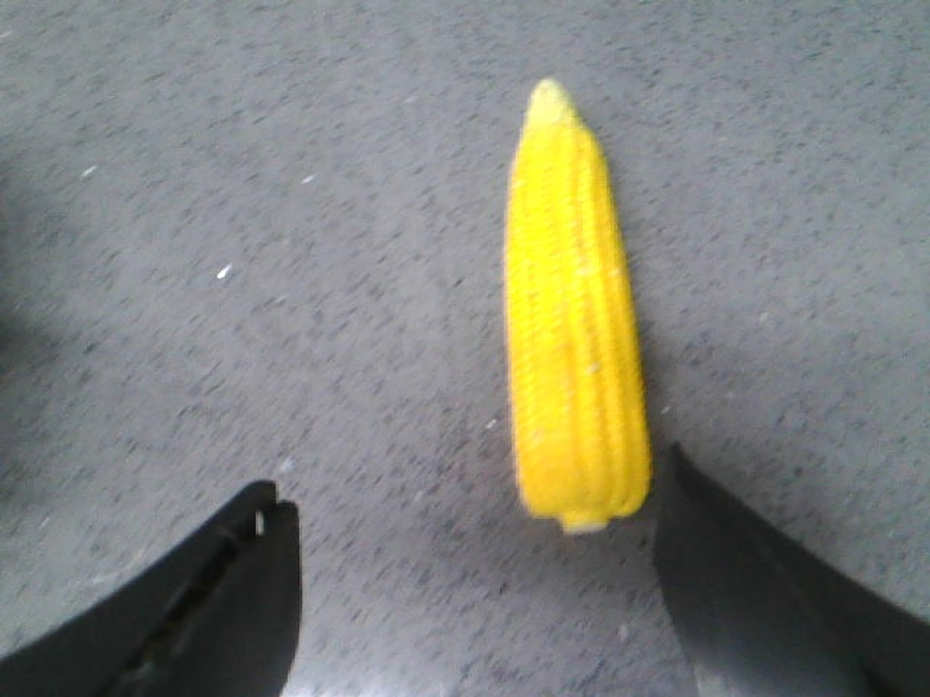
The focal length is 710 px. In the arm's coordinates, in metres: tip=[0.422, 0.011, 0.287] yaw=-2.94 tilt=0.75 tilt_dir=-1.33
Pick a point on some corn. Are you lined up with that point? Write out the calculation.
Corn: at (576, 373)
Spot straight below the gripper: (497, 584)
Offset right in the image ~ 0.031 m
Offset up in the image ~ 0.066 m
Image right, in the arm's axes = (cos(yaw), sin(yaw)) = (cos(-2.94), sin(-2.94)) = (-0.980, -0.200)
Image up, in the arm's axes = (-sin(yaw), cos(yaw)) = (0.200, -0.980)
Move = offset right * image right + offset up * image up = 0.031 * (-0.980, -0.200) + 0.066 * (0.200, -0.980) = (-0.017, -0.071) m
New position = tip + move = (0.422, 0.011) + (-0.017, -0.071) = (0.405, -0.060) m
Distance to move = sqrt((-0.017)**2 + (-0.071)**2) = 0.073 m
Lined up (within 0.02 m)? 0.073 >= 0.02, so no
